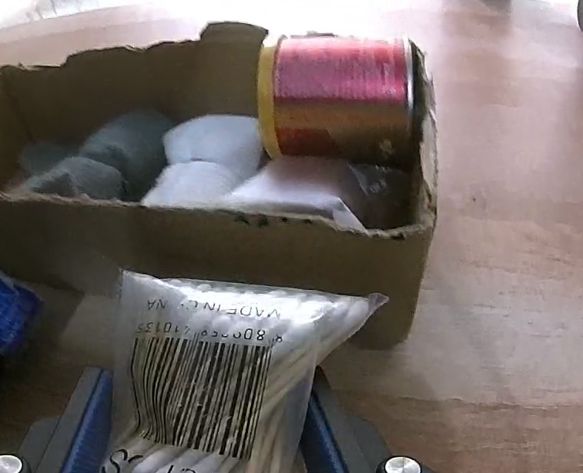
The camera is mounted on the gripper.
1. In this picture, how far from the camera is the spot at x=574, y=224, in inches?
Roughly 8.5in.
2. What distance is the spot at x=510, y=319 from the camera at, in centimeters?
Roughly 18.6cm.
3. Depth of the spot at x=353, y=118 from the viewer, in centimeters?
Roughly 18.3cm.
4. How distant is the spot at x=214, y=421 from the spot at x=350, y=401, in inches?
Roughly 3.1in.
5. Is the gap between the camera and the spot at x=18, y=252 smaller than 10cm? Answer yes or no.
No.
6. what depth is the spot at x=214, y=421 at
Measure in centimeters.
Roughly 10.5cm.
